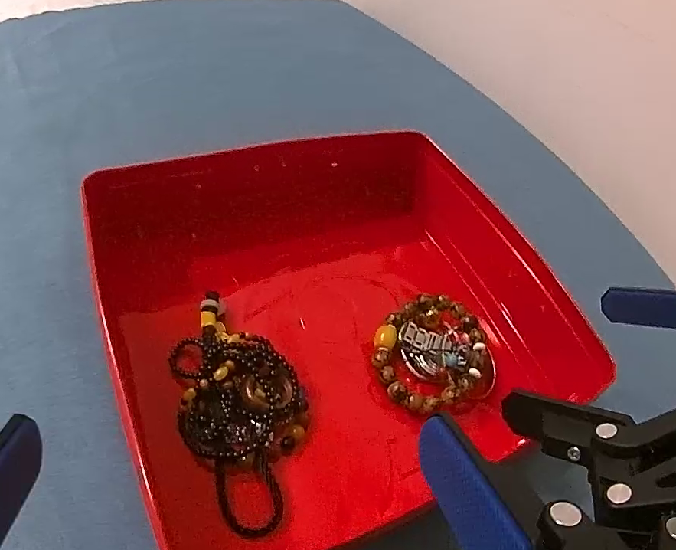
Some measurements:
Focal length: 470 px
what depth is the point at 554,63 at The point at 554,63 sits 57.7 cm from the camera.
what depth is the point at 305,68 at The point at 305,68 sits 55.2 cm from the camera.
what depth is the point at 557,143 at The point at 557,143 sits 61.7 cm from the camera.
